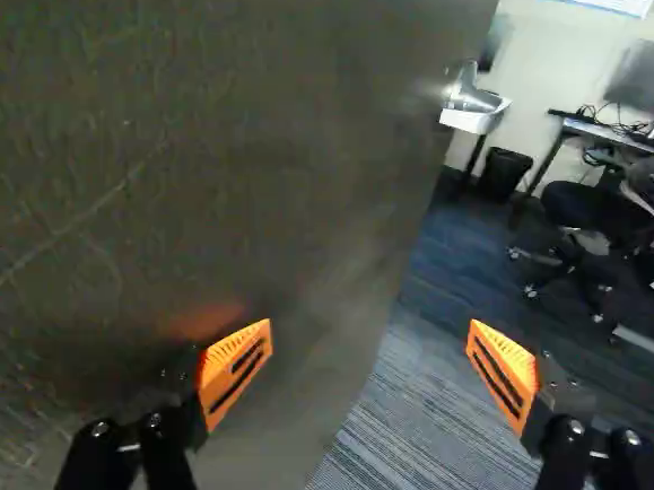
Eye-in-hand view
What's the black bin at (x=506, y=165)'s width (m)? Format: JSON
Answer: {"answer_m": 0.31}
